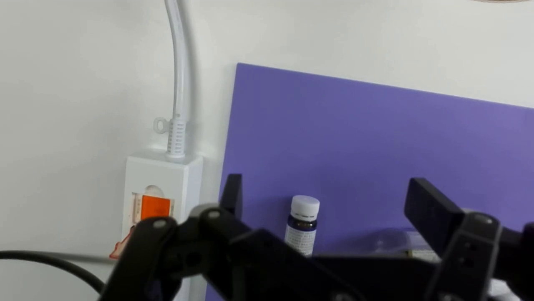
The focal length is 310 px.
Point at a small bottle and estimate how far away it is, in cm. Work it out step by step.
Location: (301, 228)
Endpoints: (287, 222), (316, 227)
Span in pixels = sqrt((316 - 287)**2 + (227 - 222)**2) = 29 px
Real span ~ 2.3 cm
Distance from the camera = focal length * real span / span in pixels = 310 * 2.3 / 29 = 24.6 cm
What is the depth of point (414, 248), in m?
0.234
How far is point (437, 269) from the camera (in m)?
0.080
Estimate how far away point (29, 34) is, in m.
0.247
